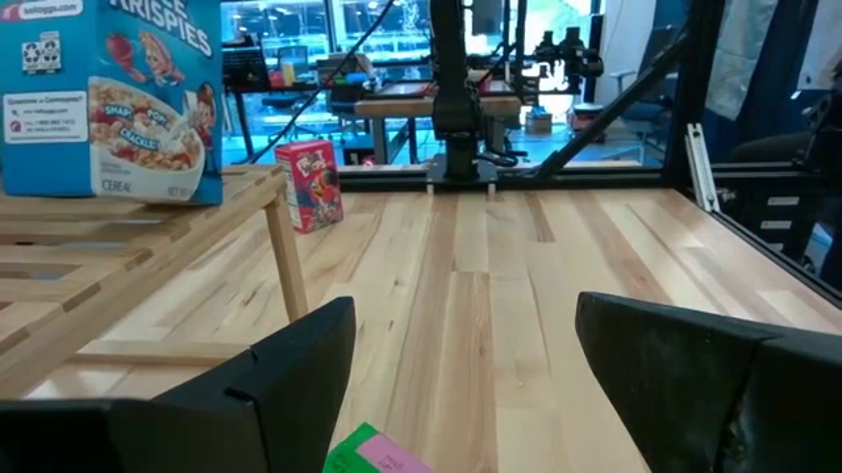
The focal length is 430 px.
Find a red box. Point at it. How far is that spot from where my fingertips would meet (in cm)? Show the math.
Where the fingertips would meet: pixel (464, 315), depth ≈ 11.0 cm
Red box: pixel (305, 158), depth ≈ 59.3 cm
Forward = object depth - fingertip depth = 59.3 - 11.0 = 48.3 cm
Right of the fingertips ≈ -17.6 cm
Down from the fingertips ≈ -13.4 cm
Total distance = sqrt(forward^2 + right^2 + down^2) = sqrt(48.3^2 + (-17.6)^2 + (-13.4)^2) = 53.1 cm
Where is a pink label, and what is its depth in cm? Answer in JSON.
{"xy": [378, 451], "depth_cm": 14.8}
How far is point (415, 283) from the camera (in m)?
0.480
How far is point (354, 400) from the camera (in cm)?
32.5
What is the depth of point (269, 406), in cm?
6.2
